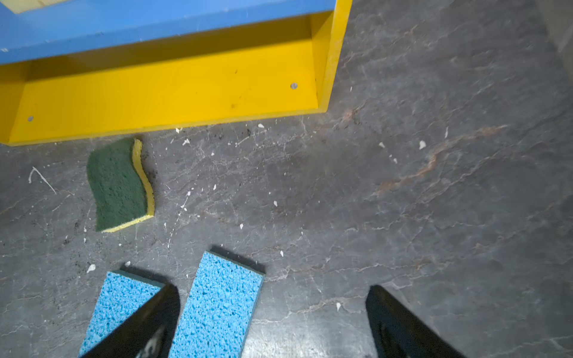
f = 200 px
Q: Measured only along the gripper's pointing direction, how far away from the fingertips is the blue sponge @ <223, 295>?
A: about 3.3 in
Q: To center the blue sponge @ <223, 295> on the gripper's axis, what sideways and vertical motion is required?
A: left by 2.3 in, then down by 4.7 in
